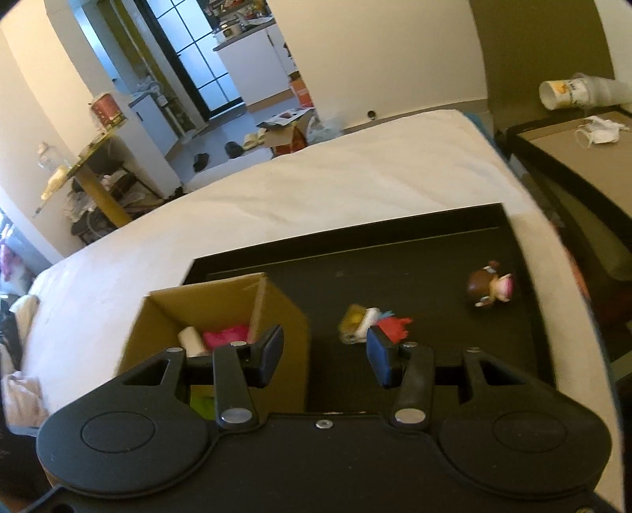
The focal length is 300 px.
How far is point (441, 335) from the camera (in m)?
0.228
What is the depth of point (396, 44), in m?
1.027
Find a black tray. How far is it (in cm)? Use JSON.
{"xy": [435, 253], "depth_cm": 28.2}
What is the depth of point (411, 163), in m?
0.383
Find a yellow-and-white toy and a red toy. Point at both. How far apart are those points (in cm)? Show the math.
Yellow-and-white toy: pixel (358, 324), depth ≈ 24.2 cm
Red toy: pixel (395, 326), depth ≈ 22.8 cm
Gap in the image plane ≈ 2.9 cm
Depth gap = 24.2 - 22.8 = 1.4 cm
Total distance = √(gap in the image plane² + depth gap²) = √(2.9² + 1.4²) = 3.2 cm
